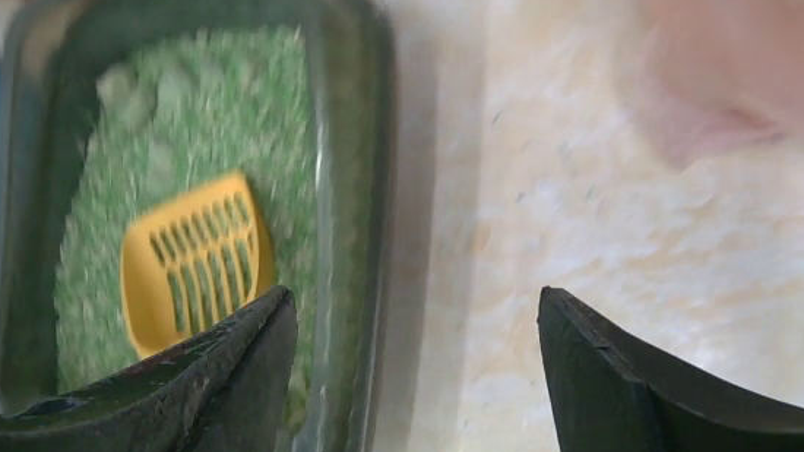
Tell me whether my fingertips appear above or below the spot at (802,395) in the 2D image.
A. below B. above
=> B. above
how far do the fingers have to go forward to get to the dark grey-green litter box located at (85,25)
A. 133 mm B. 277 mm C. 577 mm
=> B. 277 mm
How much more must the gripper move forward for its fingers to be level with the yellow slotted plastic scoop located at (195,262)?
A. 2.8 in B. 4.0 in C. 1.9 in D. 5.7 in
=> D. 5.7 in
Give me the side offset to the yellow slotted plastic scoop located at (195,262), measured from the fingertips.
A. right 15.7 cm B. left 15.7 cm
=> B. left 15.7 cm
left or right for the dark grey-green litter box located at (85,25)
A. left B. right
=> A. left
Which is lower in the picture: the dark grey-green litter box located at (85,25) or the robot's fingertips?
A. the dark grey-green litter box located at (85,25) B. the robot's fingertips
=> B. the robot's fingertips
